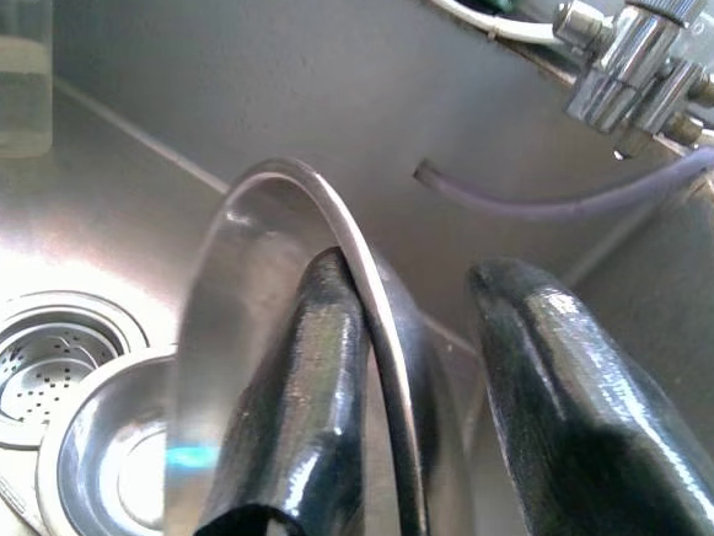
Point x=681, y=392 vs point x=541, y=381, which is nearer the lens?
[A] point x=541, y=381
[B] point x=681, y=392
A
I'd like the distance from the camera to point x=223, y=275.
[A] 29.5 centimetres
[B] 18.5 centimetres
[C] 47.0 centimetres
B
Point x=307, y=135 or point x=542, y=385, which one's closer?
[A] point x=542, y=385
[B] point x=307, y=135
A
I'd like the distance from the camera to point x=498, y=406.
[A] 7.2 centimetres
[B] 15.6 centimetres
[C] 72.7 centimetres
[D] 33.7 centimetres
A
